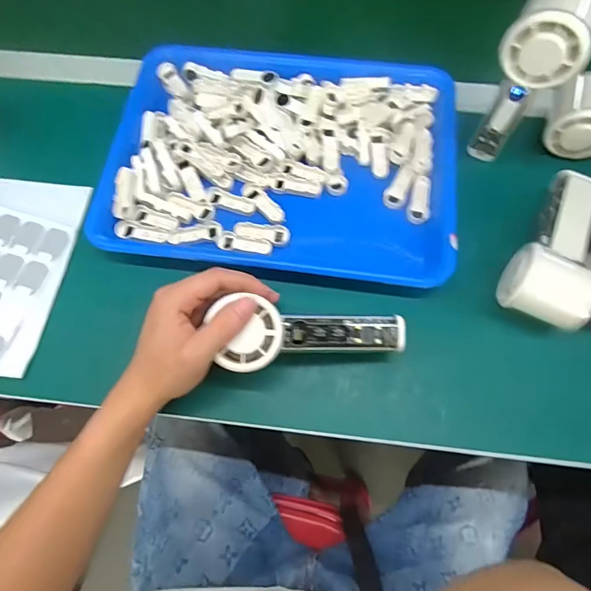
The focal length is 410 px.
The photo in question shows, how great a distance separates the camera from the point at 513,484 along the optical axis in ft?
1.697

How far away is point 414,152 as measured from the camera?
40.3cm

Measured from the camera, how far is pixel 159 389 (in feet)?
0.957

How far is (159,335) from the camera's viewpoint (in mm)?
290

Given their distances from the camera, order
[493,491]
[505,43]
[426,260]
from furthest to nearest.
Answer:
[493,491] → [426,260] → [505,43]

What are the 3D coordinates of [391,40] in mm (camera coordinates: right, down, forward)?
(179, -475, 758)

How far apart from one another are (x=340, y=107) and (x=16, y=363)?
15.38 inches

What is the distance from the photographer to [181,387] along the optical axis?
0.296m

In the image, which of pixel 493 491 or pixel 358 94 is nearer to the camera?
pixel 358 94

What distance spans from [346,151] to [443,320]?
19.1 centimetres

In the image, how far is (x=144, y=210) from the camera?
402 mm

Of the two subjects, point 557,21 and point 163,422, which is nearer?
point 557,21

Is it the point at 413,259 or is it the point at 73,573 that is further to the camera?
the point at 413,259

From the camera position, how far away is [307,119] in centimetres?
41.4

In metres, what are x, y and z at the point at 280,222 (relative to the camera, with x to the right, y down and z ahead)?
(-0.015, -0.071, 0.390)

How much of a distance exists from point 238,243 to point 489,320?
24.2cm

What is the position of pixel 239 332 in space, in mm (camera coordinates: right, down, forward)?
(-40, 26, 291)

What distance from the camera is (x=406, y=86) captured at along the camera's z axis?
0.426m

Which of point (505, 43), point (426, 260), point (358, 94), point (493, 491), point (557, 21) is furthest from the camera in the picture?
point (493, 491)

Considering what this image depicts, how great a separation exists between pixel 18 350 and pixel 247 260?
0.217 meters

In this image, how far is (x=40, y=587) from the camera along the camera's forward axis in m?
0.270

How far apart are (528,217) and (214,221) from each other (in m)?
0.317
